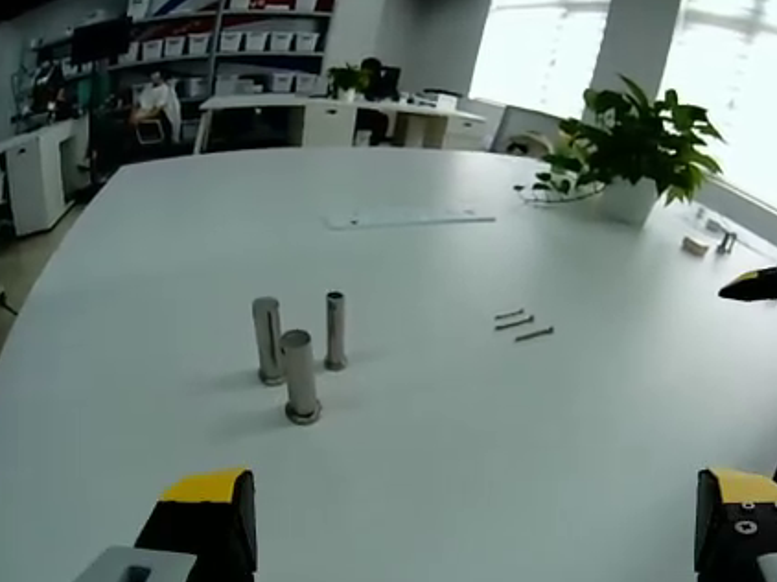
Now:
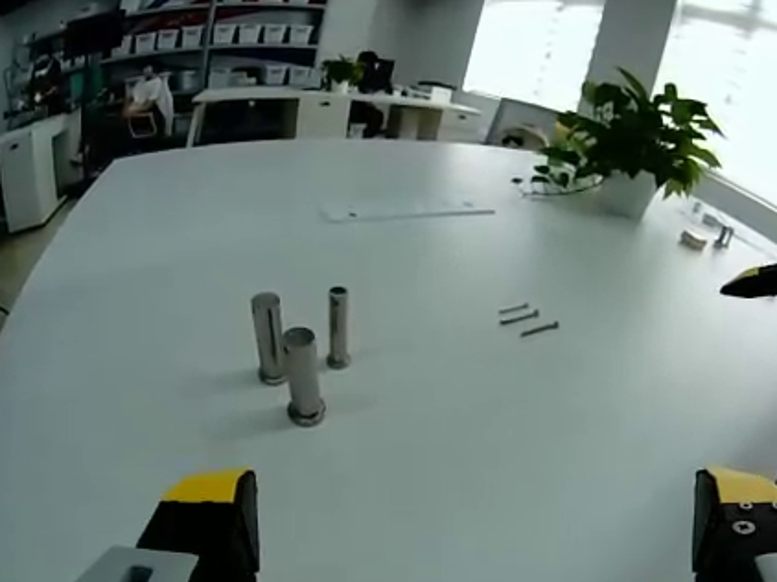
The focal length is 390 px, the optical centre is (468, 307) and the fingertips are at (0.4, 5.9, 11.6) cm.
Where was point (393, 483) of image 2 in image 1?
[385, 481]
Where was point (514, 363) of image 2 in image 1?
[512, 367]
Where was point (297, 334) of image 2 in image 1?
[293, 336]
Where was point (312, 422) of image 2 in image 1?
[308, 421]
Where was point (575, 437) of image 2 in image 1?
[568, 439]
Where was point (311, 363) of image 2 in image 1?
[308, 364]
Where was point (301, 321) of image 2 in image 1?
[298, 324]
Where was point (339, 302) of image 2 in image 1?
[336, 307]
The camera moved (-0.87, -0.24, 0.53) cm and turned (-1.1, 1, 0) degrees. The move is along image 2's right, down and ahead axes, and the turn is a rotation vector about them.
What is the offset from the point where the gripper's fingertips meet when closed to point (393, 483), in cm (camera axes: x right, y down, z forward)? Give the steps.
Same point in image 1: (385, 481)
Lens distortion: noticeable, but triangulation still works here
With the camera's turn undone = (385, 481) rotated by (1.1, -1, 0) degrees = (379, 473)
Parallax in x = 379 - 393 = -14 px
Pixels from centre = 379 - 468 = -89 px
Depth = (focal length * move right - pixels from centre * move ahead) / parallax = (390 * (-0.87) - (-89) * 0.53) / (-14) = (-339.3 - (-47.17)) / (-14) = -292.13 / (-14) = 20.9 cm
Right of the camera: about -4.4 cm
Down from the camera: about 10.3 cm
Offset = (right, down, depth) - fingertips = (-4.4, 10.3, 20.9) - (0.4, 5.9, 11.6) = (-4.8, 4.4, 9.3) cm
Between the fingers? no
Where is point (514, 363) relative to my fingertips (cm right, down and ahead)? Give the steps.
Same point in image 1: (512, 367)
Lens distortion: small
With the camera's turn undone = (512, 367) rotated by (1.1, -1, 0) degrees = (505, 359)
Parallax in x = 505 - 514 = -9 px, too small to triangulate
Estimated depth: about 33.2 cm
Right of the camera: about 4.0 cm
Down from the camera: about 4.9 cm
Offset = (right, down, depth) - fingertips = (4.0, 4.9, 33.2) - (0.4, 5.9, 11.6) = (3.6, -1.0, 21.6) cm
Between the fingers? no
